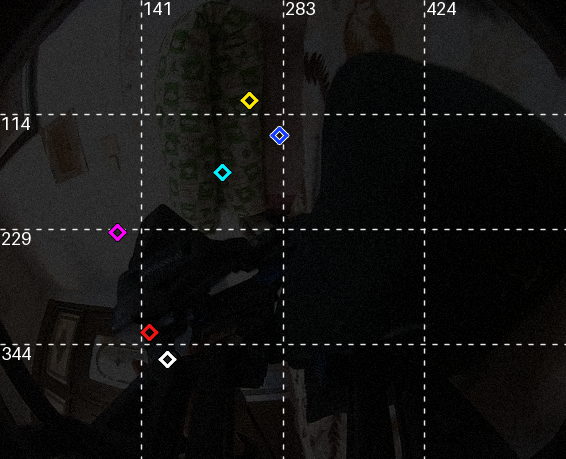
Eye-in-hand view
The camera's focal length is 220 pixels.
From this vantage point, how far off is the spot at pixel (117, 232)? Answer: 0.874 m
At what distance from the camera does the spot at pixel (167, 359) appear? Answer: 0.061 m
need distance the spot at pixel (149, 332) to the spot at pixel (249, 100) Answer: 0.358 m
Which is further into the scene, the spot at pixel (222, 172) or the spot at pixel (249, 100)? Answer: the spot at pixel (222, 172)
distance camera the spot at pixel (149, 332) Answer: 0.129 m
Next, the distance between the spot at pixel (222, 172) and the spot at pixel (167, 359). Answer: 0.407 m
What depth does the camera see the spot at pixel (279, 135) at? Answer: 0.407 m
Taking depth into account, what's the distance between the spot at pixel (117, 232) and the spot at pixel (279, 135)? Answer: 1.002 m
